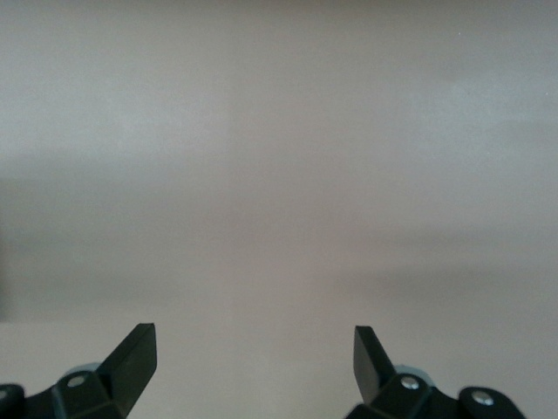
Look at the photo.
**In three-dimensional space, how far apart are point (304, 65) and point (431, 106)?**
Approx. 8.3 inches

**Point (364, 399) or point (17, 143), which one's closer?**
Point (364, 399)

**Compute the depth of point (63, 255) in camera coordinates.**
Approx. 22.7 inches

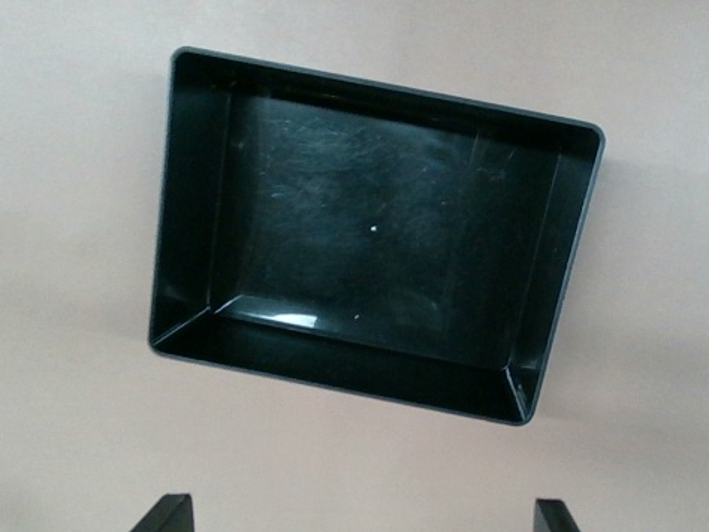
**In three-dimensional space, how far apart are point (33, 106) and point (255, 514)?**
Approx. 17.9 inches

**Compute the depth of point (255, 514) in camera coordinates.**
Approx. 24.0 inches

